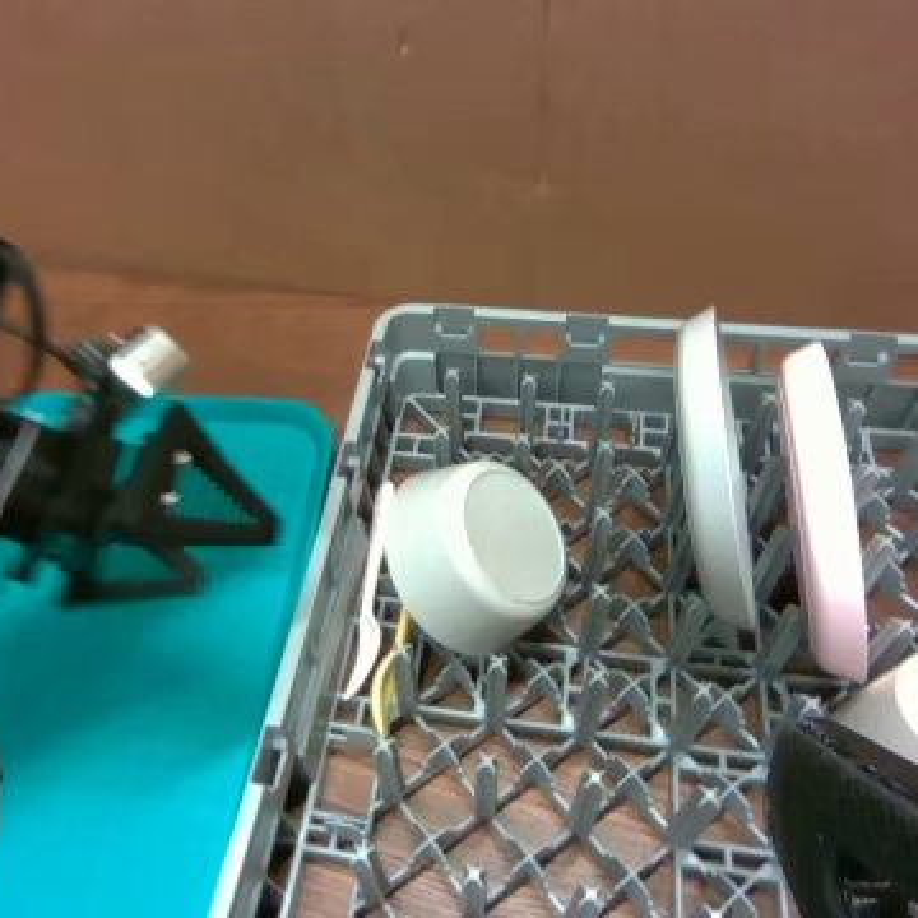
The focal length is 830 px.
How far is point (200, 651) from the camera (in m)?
0.559
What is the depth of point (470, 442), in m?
0.628
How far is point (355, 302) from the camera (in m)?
0.771
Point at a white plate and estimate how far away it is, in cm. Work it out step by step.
Position in the image: (712, 480)
Edge pixels: (698, 315), (727, 620)
Size in pixels = √((727 - 698)² + (620 - 315)²) = 306 px
True size ≈ 15.7 cm
Distance = focal length × true size / size in pixels = 830 × 15.7 / 306 = 42.6 cm
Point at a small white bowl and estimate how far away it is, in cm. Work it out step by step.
Position in the image: (475, 544)
Edge pixels: (446, 468), (505, 644)
Size in pixels = √((505 - 446)² + (644 - 468)²) = 186 px
True size ≈ 10.6 cm
Distance = focal length × true size / size in pixels = 830 × 10.6 / 186 = 47.3 cm
